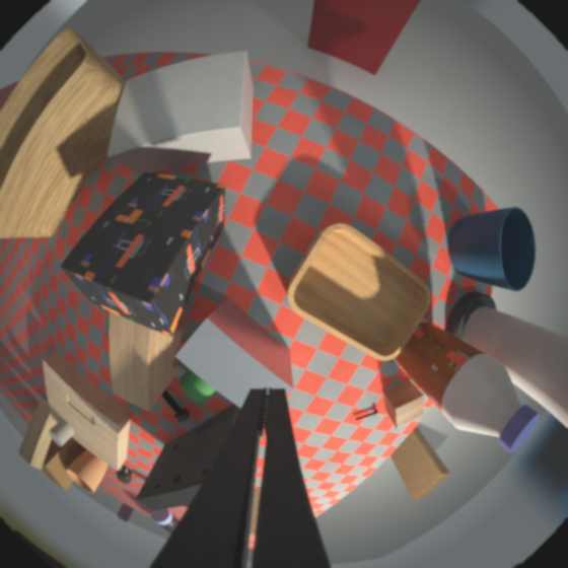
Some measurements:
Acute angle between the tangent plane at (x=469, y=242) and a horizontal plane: 87°
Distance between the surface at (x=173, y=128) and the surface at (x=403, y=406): 331 mm
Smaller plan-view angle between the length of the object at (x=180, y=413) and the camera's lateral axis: 61°
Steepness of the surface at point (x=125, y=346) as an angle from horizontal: 0°
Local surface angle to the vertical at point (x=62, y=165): 0°
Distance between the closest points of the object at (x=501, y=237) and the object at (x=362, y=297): 55 mm
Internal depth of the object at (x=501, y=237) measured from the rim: 76 mm
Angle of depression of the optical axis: 81°
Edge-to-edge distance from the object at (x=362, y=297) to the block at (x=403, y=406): 60 mm
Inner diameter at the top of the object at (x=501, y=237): 76 mm
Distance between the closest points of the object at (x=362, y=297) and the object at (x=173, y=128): 96 mm
